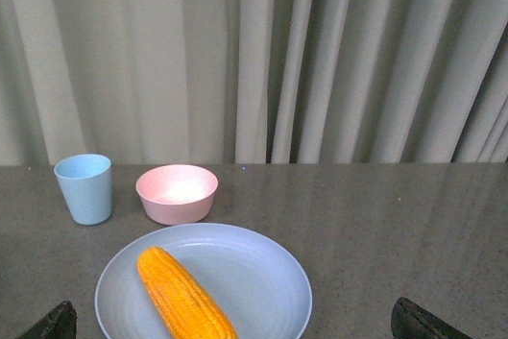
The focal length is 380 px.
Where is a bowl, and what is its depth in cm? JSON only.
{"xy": [176, 191], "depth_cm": 61.3}
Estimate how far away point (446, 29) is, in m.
0.594
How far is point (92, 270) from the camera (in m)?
0.470
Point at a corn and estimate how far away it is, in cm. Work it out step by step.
Position in the image: (202, 329)
Opposite edges: (162, 320), (206, 293)
Size in pixels = √((206 − 162)² + (320 − 293)²) = 52 px
Physical size ≈ 4.9 cm
Depth = focal length × physical size / size in pixels = 380 × 4.9 / 52 = 35.8 cm
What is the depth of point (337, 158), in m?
0.734
